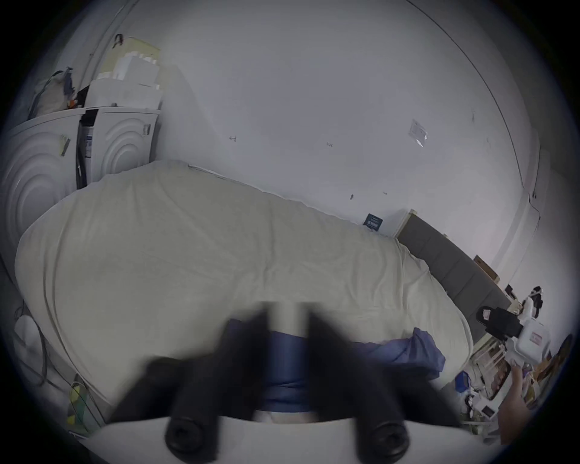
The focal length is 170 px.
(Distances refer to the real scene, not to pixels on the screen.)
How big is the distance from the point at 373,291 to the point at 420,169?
132.9cm

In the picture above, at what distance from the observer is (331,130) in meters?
1.041

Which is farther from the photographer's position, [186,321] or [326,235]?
[326,235]

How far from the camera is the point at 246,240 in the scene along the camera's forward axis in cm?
53.2

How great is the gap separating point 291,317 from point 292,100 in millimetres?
1218

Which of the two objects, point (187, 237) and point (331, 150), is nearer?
point (187, 237)

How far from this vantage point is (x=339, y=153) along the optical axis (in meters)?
1.121

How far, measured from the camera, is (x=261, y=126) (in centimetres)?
100.2

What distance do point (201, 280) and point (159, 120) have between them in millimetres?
1358

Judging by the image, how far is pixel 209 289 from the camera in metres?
0.330

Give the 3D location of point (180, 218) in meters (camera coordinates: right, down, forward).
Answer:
(-0.355, -0.045, 0.479)

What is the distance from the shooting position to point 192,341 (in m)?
0.224

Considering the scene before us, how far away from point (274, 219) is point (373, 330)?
1.903 ft

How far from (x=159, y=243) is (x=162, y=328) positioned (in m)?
0.237

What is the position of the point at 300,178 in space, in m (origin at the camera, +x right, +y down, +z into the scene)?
(0.074, -0.387, 1.194)

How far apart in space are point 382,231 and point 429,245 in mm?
494

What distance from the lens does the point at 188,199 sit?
595mm

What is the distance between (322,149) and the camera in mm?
1101

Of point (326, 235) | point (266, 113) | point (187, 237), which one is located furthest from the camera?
point (266, 113)

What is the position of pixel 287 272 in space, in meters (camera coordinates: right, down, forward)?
(-0.008, 0.113, 0.482)

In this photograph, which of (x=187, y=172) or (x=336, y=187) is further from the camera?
(x=336, y=187)

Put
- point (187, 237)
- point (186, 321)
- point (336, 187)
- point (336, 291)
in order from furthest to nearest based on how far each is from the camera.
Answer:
1. point (336, 187)
2. point (336, 291)
3. point (187, 237)
4. point (186, 321)

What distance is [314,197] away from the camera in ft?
4.156
